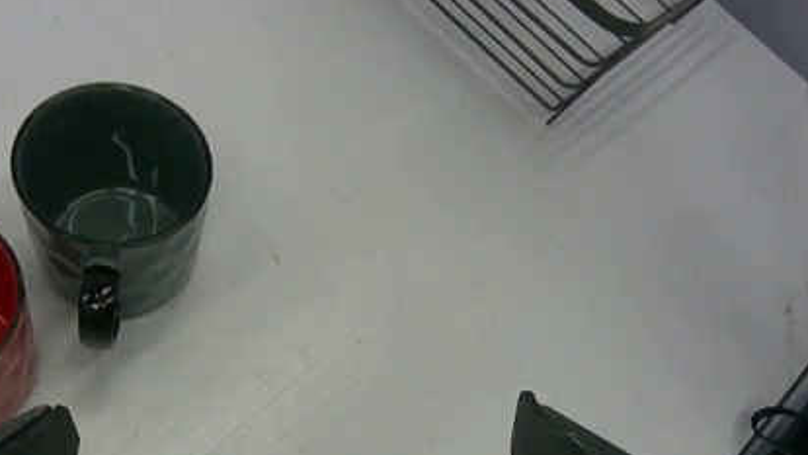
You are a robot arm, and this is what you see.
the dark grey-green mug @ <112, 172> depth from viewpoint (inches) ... 15.6
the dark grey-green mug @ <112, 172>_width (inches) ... 3.5
